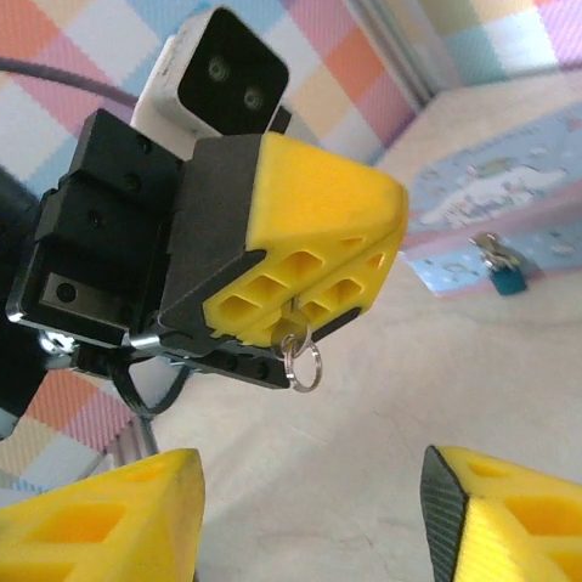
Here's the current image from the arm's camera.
(1) If the small key at pixel (289,325) rolls and bumps the padlock at pixel (508,276), does the padlock at pixel (508,276) get pushed right or left as the camera sees it?
A) left B) right
Solution: B
(2) If the arm must stay on the far side of the padlock at pixel (508,276) from the small key at pixel (289,325), which side of the padlock at pixel (508,276) should it be on, left or right?
A) right B) left
Solution: A
(3) The pale blue cartoon-printed tin box at pixel (530,195) would fall on which page of a book spread, right or left, if the image is printed as-is?
A) left B) right
Solution: B
